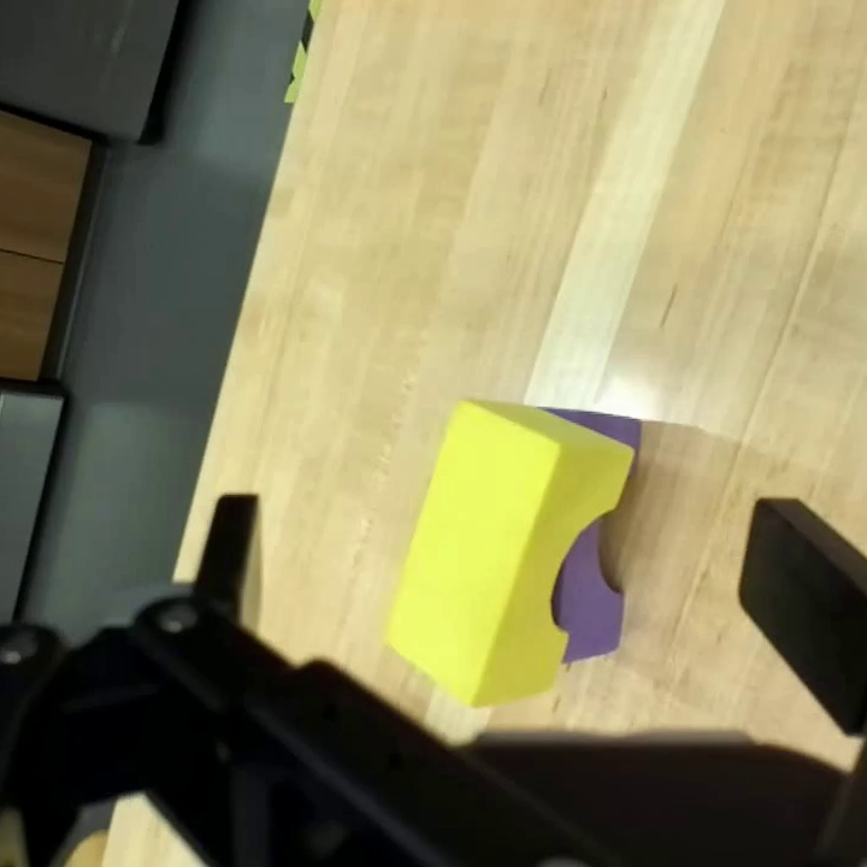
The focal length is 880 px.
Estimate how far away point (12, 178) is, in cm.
230.8
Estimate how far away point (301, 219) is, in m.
0.423
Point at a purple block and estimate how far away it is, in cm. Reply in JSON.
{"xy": [585, 600], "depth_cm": 26.8}
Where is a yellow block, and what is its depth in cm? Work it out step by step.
Pixel: (531, 471)
Opposite edges: (417, 526), (556, 575)
Size in the image = √((556 − 417)² + (575 − 526)²) = 147 px
Real size ≈ 4.1 cm
Depth = focal length × real size ÷ size in the image = 880 × 4.1 ÷ 147 = 24.5 cm
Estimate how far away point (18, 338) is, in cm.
247.0
